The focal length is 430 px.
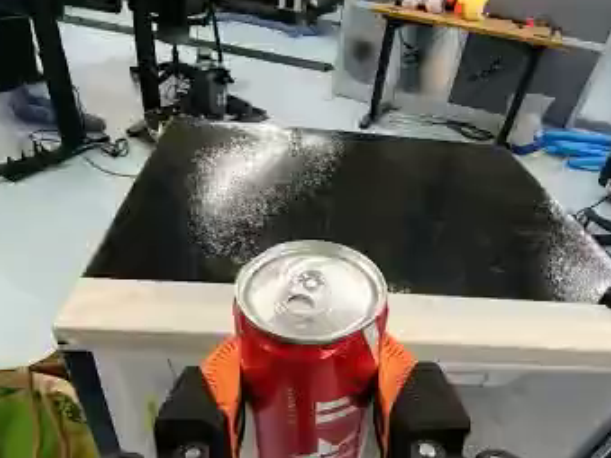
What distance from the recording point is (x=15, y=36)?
9.567ft

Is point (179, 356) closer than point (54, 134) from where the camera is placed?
Yes

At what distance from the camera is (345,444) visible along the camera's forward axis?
7.19 inches

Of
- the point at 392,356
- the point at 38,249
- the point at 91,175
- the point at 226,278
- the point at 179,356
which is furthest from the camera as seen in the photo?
the point at 91,175

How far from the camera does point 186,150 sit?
0.502 metres

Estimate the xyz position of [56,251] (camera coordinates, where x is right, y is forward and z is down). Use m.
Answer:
(-0.902, 1.561, 0.086)

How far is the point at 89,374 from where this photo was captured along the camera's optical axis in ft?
0.964

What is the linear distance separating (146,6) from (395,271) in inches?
92.90

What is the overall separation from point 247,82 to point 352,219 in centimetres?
342.9

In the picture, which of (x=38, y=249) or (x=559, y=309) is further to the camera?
(x=38, y=249)

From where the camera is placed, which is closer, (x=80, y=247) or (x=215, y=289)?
(x=215, y=289)

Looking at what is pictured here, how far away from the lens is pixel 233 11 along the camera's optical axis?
574.0cm

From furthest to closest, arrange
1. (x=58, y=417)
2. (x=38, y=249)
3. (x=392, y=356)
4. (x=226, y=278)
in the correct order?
1. (x=38, y=249)
2. (x=58, y=417)
3. (x=226, y=278)
4. (x=392, y=356)

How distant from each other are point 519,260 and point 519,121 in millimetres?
2916

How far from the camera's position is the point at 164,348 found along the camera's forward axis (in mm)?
277

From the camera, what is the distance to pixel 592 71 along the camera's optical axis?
9.407 ft

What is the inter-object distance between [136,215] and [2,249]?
4.876 feet

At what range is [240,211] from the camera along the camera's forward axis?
410mm

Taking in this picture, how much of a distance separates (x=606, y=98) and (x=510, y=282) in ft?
10.664

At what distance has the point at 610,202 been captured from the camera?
7.945 ft

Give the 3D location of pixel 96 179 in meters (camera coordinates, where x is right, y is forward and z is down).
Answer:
(-0.971, 2.038, -0.223)

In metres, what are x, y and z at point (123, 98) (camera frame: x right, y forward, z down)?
(-1.209, 2.972, -0.856)

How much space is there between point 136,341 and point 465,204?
0.361 m
